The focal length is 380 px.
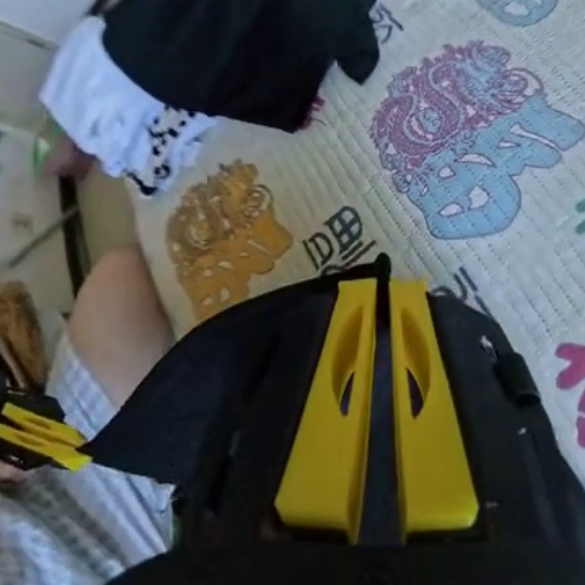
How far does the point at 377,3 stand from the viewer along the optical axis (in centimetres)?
33.6

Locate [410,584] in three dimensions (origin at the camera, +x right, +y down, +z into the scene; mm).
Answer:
(14, 41, 42)

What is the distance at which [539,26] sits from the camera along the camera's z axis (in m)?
0.240

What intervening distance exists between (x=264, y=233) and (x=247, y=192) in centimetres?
5.7

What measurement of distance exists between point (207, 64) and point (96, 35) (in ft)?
0.536

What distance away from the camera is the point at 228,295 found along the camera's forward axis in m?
0.419

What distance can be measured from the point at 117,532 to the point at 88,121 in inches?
19.44

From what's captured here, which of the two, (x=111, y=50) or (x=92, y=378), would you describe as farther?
(x=92, y=378)

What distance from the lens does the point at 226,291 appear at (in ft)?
1.382

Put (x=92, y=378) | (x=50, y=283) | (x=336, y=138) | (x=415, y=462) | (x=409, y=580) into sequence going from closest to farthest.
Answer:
1. (x=409, y=580)
2. (x=415, y=462)
3. (x=336, y=138)
4. (x=92, y=378)
5. (x=50, y=283)

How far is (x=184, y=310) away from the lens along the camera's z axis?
45.5 centimetres

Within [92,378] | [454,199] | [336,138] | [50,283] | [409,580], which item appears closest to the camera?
[409,580]

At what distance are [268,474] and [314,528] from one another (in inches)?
0.52

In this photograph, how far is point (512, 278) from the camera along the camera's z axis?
252 millimetres

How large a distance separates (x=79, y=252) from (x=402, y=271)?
5.442ft

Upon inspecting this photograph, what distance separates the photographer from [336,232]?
0.345 m

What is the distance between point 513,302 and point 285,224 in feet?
0.754

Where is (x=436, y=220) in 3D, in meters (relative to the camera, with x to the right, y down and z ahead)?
(0.116, -0.060, 0.290)

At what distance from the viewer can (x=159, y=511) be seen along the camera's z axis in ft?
1.515

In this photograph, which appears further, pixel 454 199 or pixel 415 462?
pixel 454 199

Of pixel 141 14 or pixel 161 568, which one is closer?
pixel 161 568

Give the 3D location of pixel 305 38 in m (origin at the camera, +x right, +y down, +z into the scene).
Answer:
(0.001, -0.256, 0.341)

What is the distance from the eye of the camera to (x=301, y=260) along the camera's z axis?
0.365m
